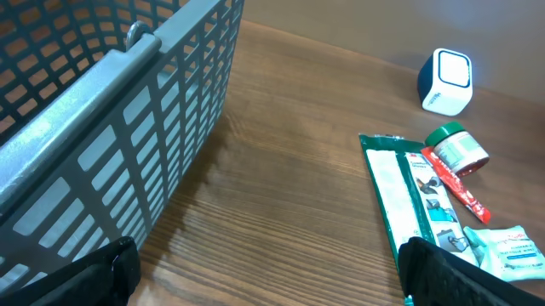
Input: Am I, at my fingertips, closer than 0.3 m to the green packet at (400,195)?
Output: Nope.
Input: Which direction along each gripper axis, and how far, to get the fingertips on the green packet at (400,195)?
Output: 0.205 m right / 0.184 m down / 0.298 m forward.
